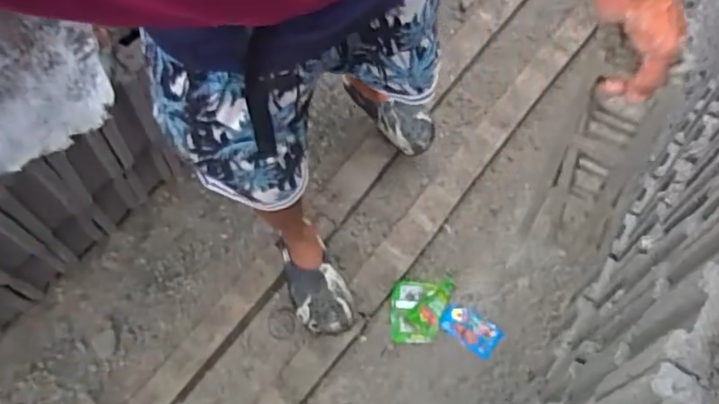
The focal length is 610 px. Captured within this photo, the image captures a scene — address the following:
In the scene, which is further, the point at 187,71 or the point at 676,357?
the point at 187,71

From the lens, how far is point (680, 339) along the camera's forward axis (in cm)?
47.1

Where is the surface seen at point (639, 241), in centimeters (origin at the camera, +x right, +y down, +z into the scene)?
(44.9, 6.4, 97.4)

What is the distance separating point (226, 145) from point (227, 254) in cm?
66.6

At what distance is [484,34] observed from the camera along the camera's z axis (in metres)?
1.589

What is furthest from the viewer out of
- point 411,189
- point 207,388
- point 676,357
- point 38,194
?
point 411,189

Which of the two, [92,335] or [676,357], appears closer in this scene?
[676,357]

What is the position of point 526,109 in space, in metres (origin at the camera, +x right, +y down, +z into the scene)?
(0.416, -0.229, 1.508)

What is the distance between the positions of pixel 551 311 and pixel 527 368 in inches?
5.46

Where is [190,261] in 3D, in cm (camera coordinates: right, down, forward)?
(-37.6, 13.3, 134.6)

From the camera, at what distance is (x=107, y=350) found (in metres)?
1.247

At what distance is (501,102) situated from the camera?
1.496 metres

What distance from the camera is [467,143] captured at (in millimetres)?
1436

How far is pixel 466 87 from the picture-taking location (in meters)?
1.564

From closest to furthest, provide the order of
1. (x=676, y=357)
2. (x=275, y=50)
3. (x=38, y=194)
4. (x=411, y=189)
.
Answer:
(x=676, y=357) → (x=275, y=50) → (x=38, y=194) → (x=411, y=189)

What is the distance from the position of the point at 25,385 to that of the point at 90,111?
703 millimetres

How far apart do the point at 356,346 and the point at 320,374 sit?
4.22 inches

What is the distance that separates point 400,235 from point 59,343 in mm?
749

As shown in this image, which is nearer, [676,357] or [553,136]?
[676,357]

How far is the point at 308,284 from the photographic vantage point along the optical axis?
1233mm

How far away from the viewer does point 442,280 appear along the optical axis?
4.350 feet

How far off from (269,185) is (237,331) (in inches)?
20.78

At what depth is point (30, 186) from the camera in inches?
38.11
